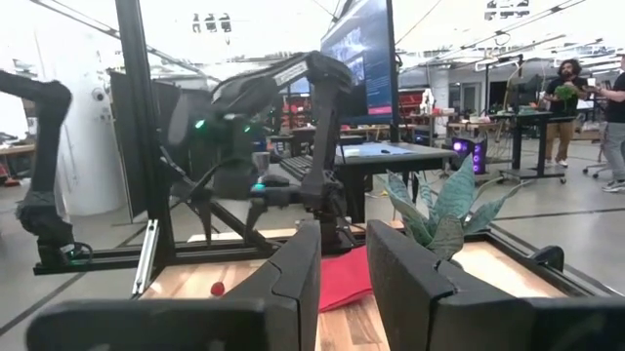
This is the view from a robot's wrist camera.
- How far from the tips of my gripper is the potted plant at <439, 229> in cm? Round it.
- roughly 35 centimetres
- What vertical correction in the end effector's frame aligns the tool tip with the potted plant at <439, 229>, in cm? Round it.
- 16 centimetres down
